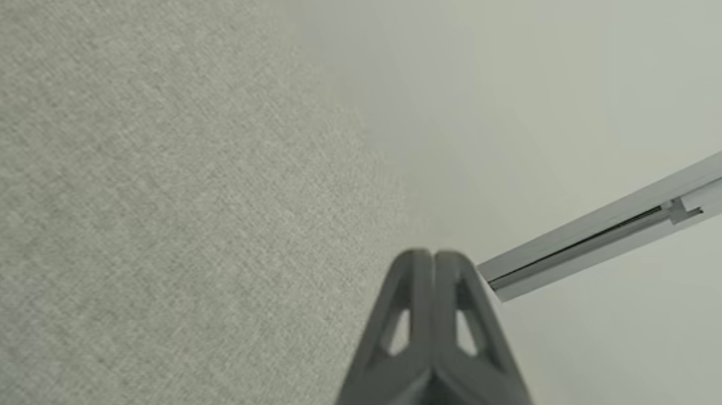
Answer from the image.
- Q: distance between point (390, 230) and point (282, 146)? Use cm. Tell me briefly.
- Somewhere around 8.0 cm.
- Measure point (49, 24) to point (71, 363), straight line. Use cm. Tell me briefly.
- That's roughly 11.9 cm.
- Between point (168, 169) and point (282, 146), what's closest to the camera? Tell me briefly.
- Point (168, 169).
- depth from camera for point (55, 52)
Use cm. Tell me briefly.
- I'd estimate 23.0 cm.
- Need depth of point (71, 363) from the camera. Use cm. Tell me briefly.
- Its depth is about 17.9 cm.
- Figure out whether point (5, 272) or point (49, 24) is nearer the camera. Tell me briefly.
- Point (5, 272) is closest.
- Find the depth of point (390, 230). Use cm. Tell me briefly.
- It's roughly 35.4 cm from the lens.
- Find the real distance, not the image one, between point (168, 169) and point (5, 272). Use cm. Tell me briefly.
- It comes to 7.4 cm.
